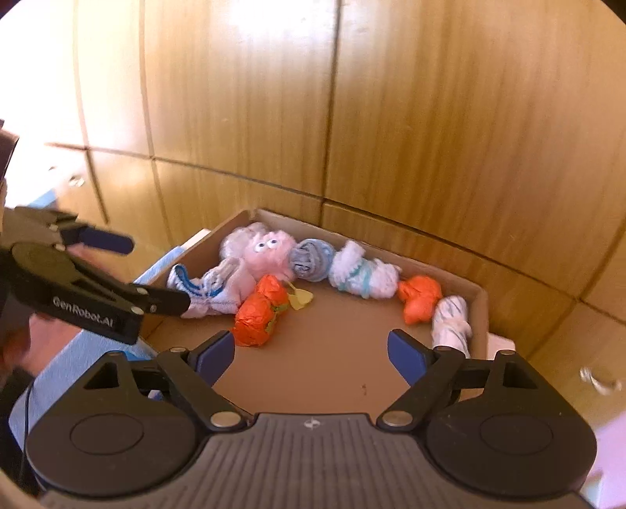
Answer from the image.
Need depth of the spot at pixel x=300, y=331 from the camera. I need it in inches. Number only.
11.3
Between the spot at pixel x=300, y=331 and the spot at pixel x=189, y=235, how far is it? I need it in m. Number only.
0.346
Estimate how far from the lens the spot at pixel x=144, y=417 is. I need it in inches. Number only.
2.0
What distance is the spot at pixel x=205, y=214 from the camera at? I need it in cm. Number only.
45.7
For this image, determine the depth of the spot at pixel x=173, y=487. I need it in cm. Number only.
3.4
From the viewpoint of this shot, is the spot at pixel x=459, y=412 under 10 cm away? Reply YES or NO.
YES
